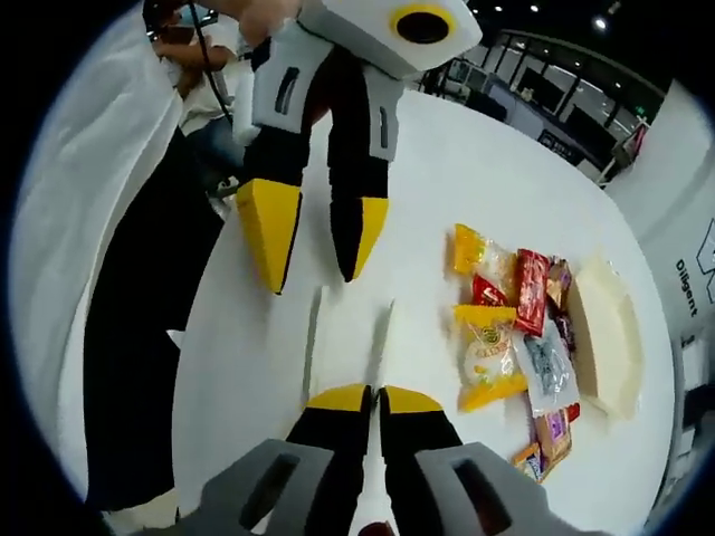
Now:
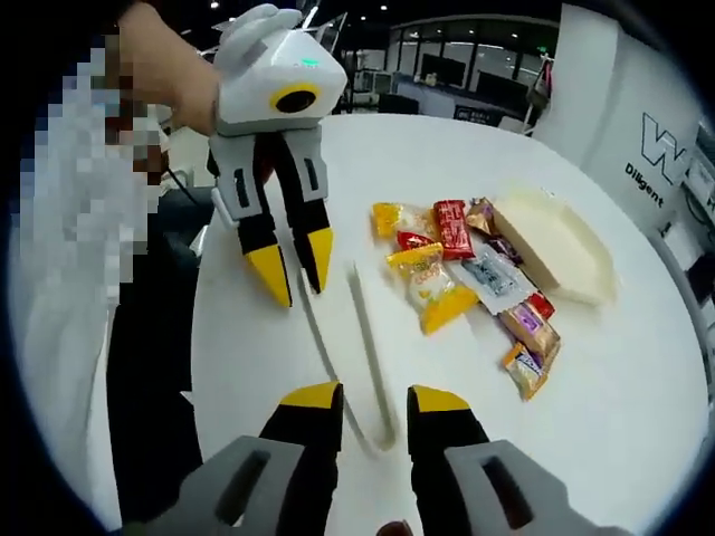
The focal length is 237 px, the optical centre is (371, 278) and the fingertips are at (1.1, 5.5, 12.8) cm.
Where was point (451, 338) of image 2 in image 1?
[482, 421]
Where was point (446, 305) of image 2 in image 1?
[495, 390]
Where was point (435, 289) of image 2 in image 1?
[493, 370]
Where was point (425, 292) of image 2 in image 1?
[481, 368]
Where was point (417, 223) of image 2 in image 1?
[497, 271]
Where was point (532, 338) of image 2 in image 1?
[550, 444]
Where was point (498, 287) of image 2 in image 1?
[548, 383]
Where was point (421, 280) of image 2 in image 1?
[484, 355]
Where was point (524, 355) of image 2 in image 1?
[535, 458]
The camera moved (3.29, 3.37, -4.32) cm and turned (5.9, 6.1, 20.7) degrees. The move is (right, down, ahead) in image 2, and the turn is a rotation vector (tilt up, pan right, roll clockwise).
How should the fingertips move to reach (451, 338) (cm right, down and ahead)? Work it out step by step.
In image 1: (482, 421)
Lens distortion: too large to triangulate
Estimated depth ≈ 16.8 cm
Right of the camera ≈ 6.1 cm
Down from the camera ≈ 4.6 cm
From the fingertips = (right, down, depth) - fingertips = (6.1, 4.6, 16.8) - (1.1, 5.5, 12.8) = (5.0, -0.9, 4.0) cm
Between the fingers? no
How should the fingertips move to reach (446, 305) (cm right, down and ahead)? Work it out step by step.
In image 1: (495, 390)
Lens distortion: too large to triangulate
Estimated depth ≈ 16.9 cm
Right of the camera ≈ 5.5 cm
Down from the camera ≈ 2.0 cm
From the fingertips = (right, down, depth) - fingertips = (5.5, 2.0, 16.9) - (1.1, 5.5, 12.8) = (4.4, -3.5, 4.1) cm
Between the fingers? no
